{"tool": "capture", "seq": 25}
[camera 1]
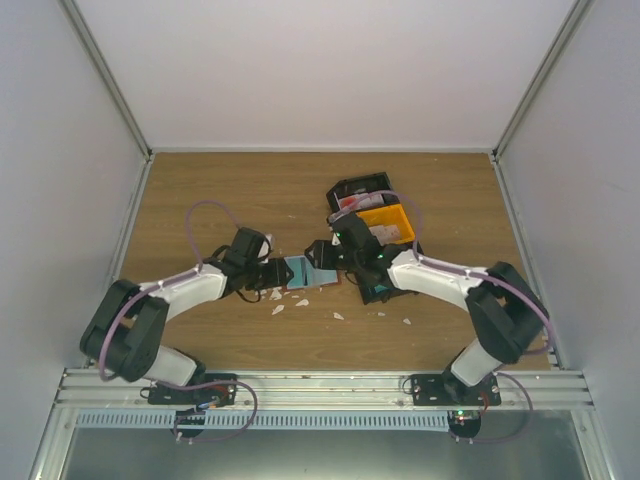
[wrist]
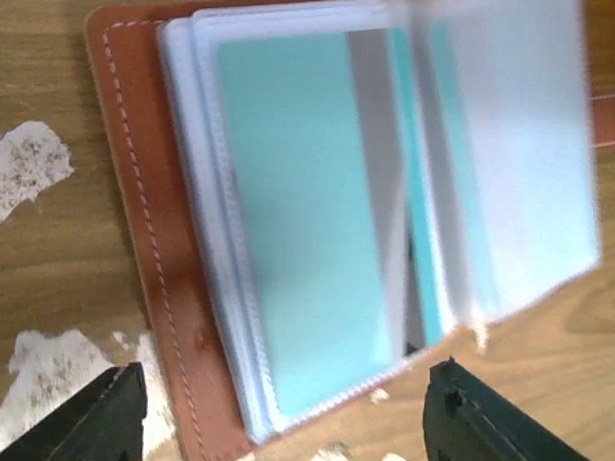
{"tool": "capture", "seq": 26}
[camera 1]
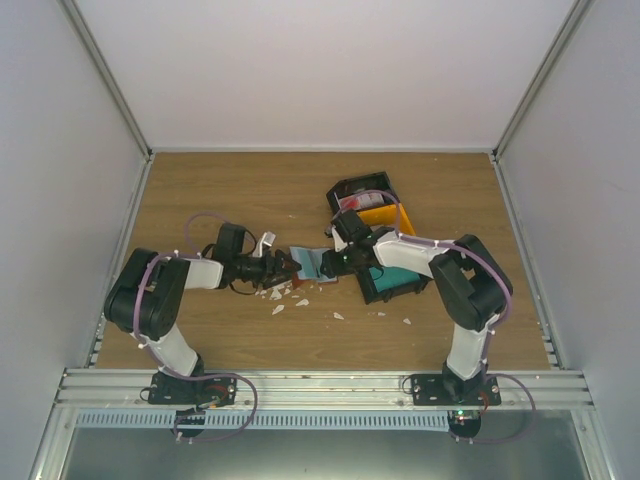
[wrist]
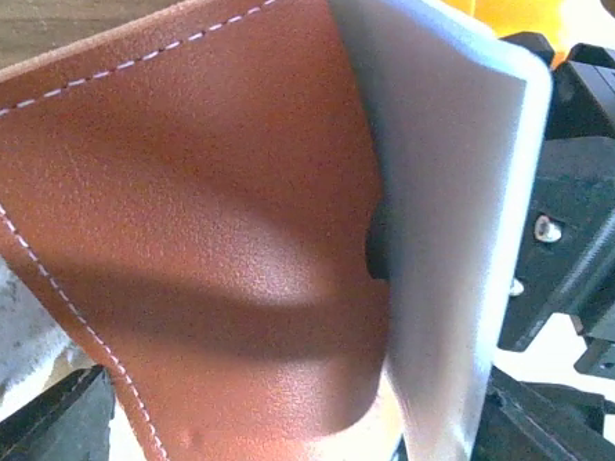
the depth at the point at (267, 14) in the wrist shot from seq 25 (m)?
0.114 m.
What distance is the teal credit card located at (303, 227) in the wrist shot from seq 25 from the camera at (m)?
0.124 m.
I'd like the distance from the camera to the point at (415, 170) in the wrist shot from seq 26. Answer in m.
0.091 m.
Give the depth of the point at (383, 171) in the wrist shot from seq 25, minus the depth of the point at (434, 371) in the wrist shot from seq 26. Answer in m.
0.038 m.
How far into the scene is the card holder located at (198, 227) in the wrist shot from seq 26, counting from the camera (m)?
0.096 m.
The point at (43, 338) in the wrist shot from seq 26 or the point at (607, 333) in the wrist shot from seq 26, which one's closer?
The point at (43, 338) in the wrist shot from seq 26.
